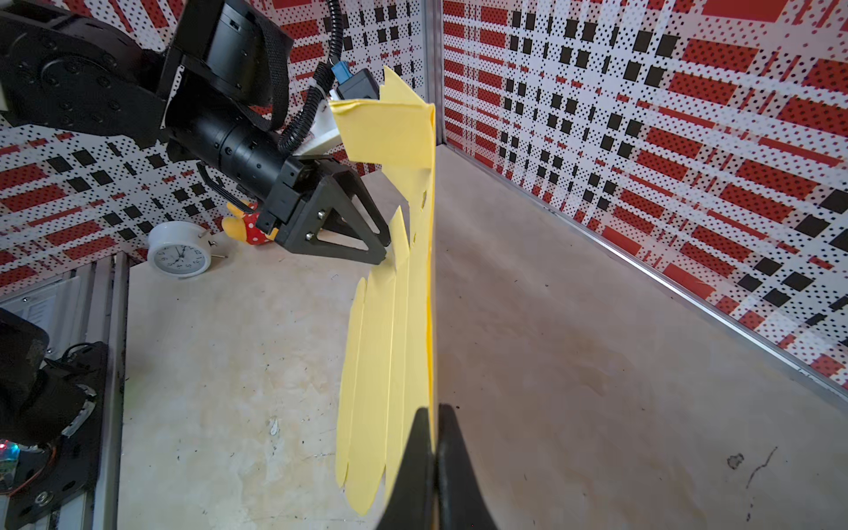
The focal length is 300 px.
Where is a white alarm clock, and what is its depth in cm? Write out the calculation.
Pixel: (178, 247)
Edge pixels: (179, 221), (179, 277)
Size in pixels = 277 − 221 = 56 px
True size ≈ 9.5 cm
Distance from the camera = focal length × true size / size in pixels = 300 × 9.5 / 56 = 50.9 cm
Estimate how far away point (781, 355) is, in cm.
39.8
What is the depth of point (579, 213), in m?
0.60
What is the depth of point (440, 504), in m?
0.06
